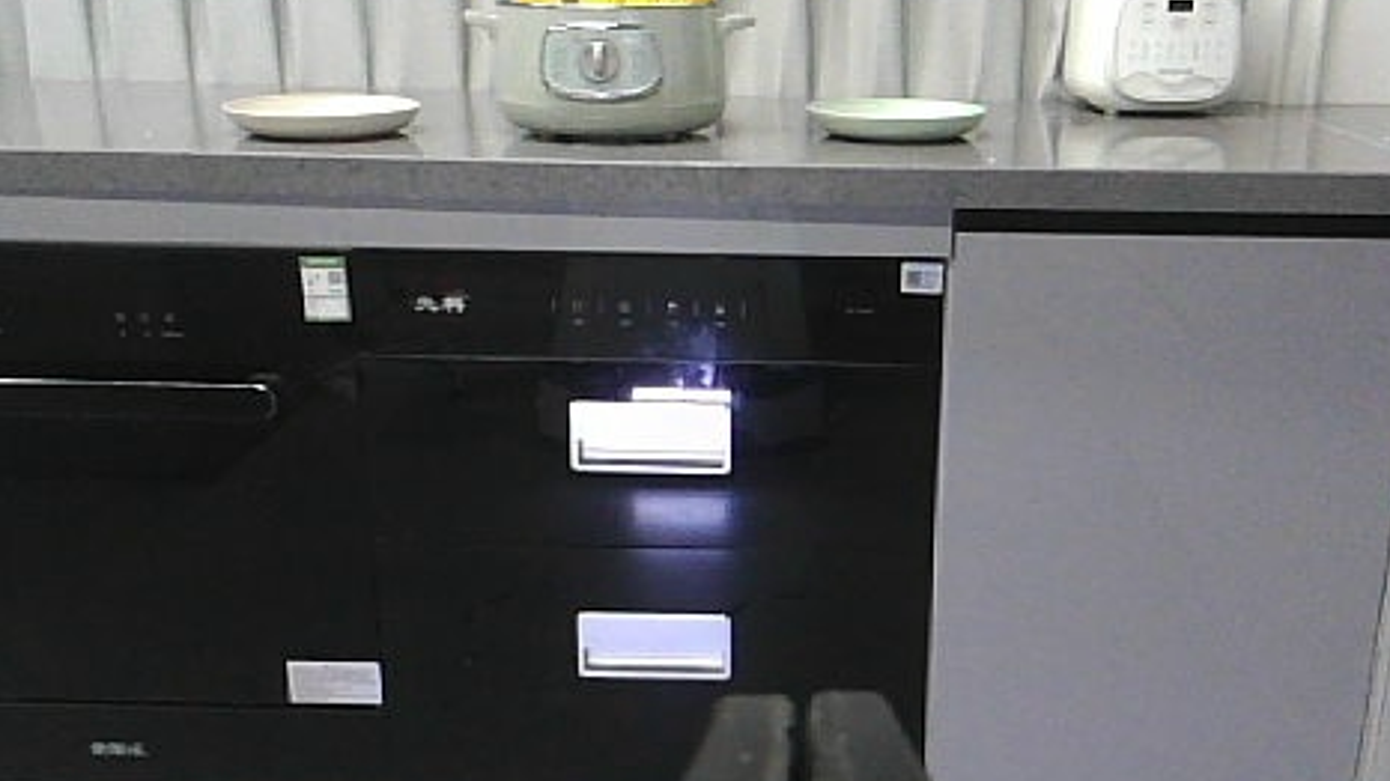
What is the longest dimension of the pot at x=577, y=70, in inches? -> 9.2 in
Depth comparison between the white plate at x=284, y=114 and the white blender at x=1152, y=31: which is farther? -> the white blender
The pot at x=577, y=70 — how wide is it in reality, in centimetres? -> 12.4 cm
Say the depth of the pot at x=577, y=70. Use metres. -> 1.462 m
